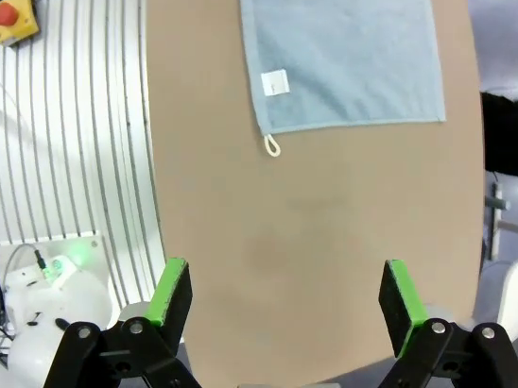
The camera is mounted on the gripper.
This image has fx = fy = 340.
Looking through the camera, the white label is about 46cm away.
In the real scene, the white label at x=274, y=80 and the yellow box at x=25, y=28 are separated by 43cm, point to point.
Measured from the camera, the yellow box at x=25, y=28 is 40cm away.
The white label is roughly 4cm across.
